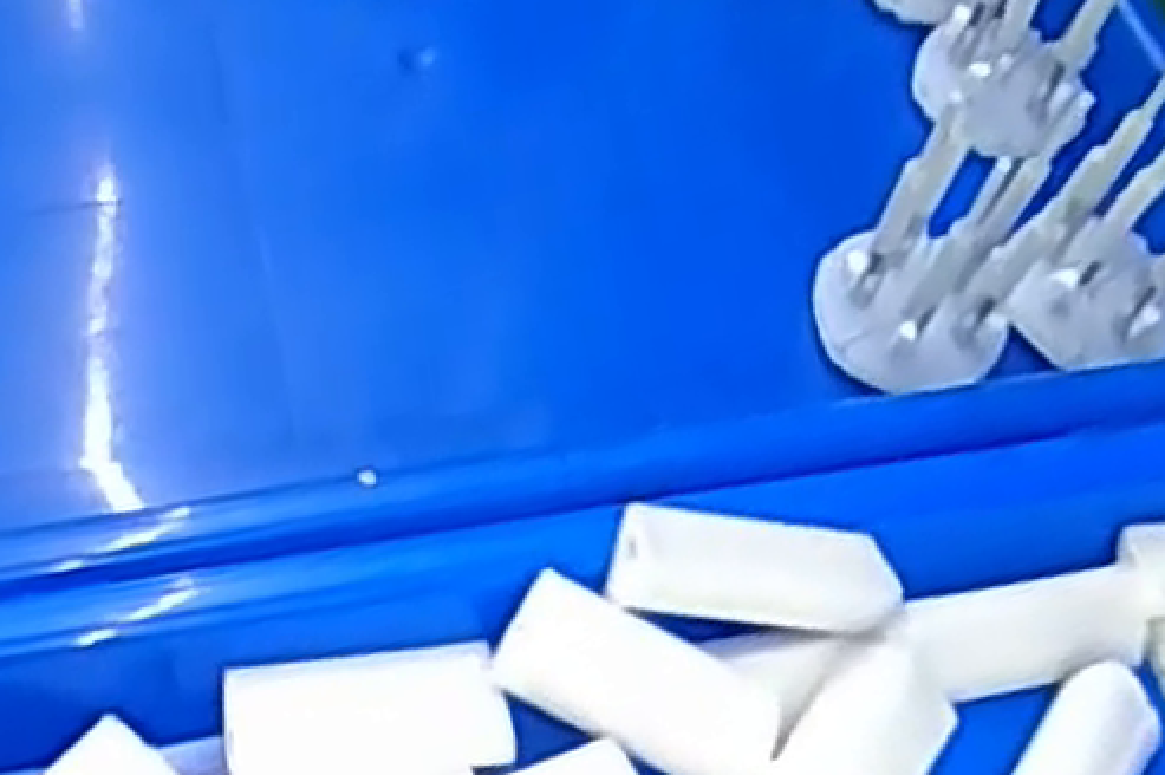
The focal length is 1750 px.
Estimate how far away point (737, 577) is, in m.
0.285
